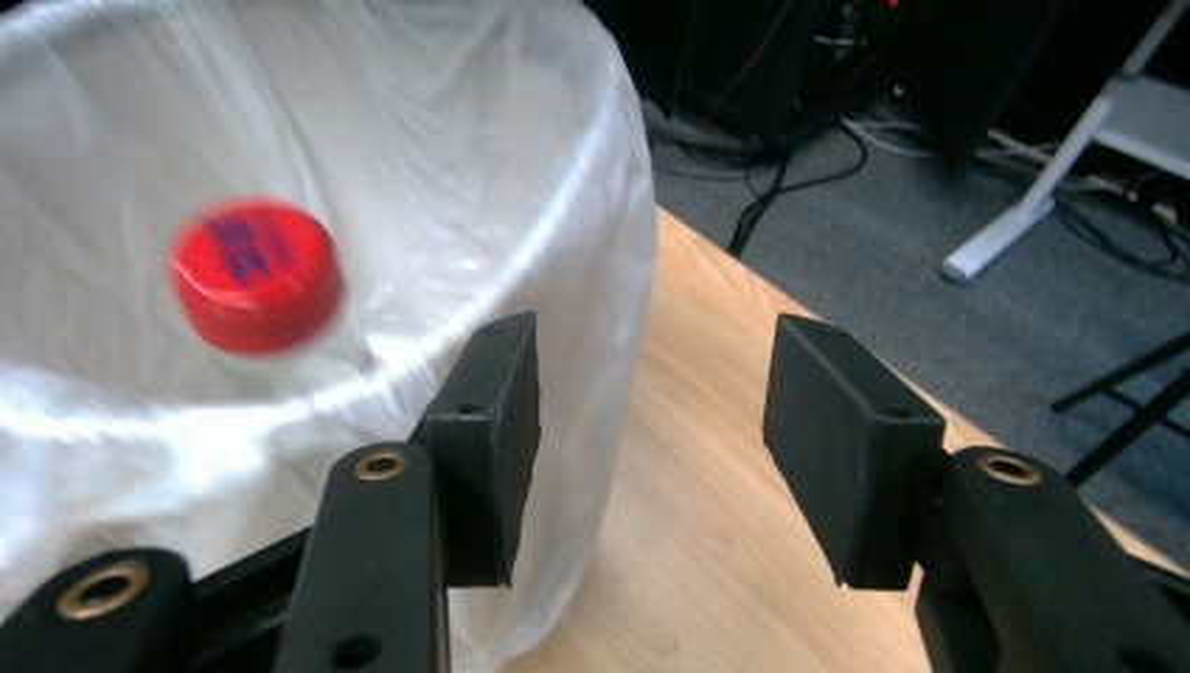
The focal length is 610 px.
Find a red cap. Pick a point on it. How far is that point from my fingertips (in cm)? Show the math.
Where the fingertips would meet: pixel (642, 371), depth ≈ 11.2 cm
Red cap: pixel (256, 276), depth ≈ 10.6 cm
Ahead = object depth − fingertip depth = 10.6 − 11.2 = -0.6 cm
Right of the fingertips ≈ -6.8 cm
Down from the fingertips ≈ -1.7 cm
Straight-line distance = √(ahead² + right² + down²) = √((-0.6)² + (-6.8)² + (-1.7)²) = 7.0 cm
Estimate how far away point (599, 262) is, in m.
0.173
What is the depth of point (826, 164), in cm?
173.2
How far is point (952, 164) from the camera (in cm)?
155.1
